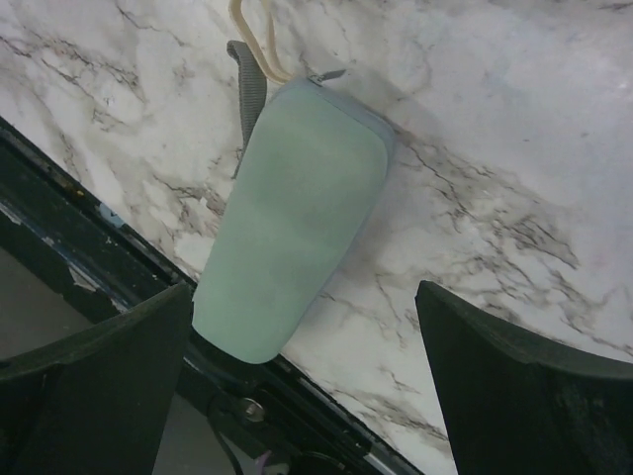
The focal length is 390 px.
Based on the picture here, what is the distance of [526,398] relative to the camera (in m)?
0.071

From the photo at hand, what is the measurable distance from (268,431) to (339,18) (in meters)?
0.348

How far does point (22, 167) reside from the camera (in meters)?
0.342

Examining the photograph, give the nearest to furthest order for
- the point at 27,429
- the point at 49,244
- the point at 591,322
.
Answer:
the point at 27,429 < the point at 591,322 < the point at 49,244

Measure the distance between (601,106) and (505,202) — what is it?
2.30 inches

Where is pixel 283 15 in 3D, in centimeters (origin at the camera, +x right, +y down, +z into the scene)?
(-1.9, -11.8, 20.3)

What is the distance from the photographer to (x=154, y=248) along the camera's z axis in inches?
12.82

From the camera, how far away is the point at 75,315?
0.412 m

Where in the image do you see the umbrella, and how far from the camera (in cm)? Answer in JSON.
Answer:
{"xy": [291, 218], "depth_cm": 19.5}

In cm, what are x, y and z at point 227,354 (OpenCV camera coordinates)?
(-8.3, 10.4, 35.2)

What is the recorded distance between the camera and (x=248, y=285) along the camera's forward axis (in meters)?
0.224

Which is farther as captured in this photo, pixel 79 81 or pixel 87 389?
pixel 79 81

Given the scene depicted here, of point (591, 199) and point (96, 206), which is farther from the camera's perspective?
point (96, 206)

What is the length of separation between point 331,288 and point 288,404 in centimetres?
14.0

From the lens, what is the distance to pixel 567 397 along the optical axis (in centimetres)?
5.9

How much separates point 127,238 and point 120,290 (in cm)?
5.9

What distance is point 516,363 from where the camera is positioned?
0.074 m

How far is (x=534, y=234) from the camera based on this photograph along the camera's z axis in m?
0.206
